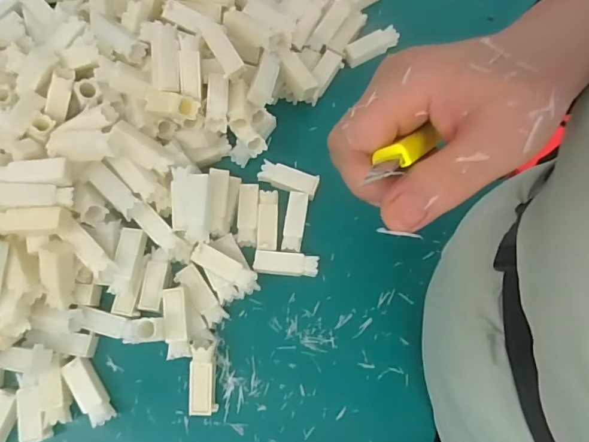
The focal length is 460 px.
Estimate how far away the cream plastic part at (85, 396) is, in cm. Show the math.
Endpoints: (71, 360), (105, 421)
True size ≈ 6.4 cm
Apparent size = √((105 - 71)² + (421 - 360)²) = 70 px
Depth = focal length × true size / apparent size = 460 × 6.4 / 70 = 42.1 cm
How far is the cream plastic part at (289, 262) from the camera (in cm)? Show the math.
Endpoints: (254, 260), (318, 265)
True size ≈ 6.3 cm
Apparent size = √((318 - 254)² + (265 - 260)²) = 64 px
Depth = focal length × true size / apparent size = 460 × 6.3 / 64 = 45.3 cm
